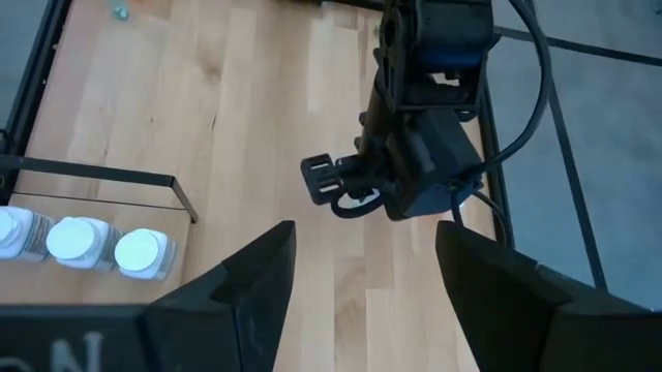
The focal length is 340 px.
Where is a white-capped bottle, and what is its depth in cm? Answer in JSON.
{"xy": [26, 225], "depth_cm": 32.7}
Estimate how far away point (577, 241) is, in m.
1.725
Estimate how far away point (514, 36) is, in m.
2.090
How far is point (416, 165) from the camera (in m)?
0.254
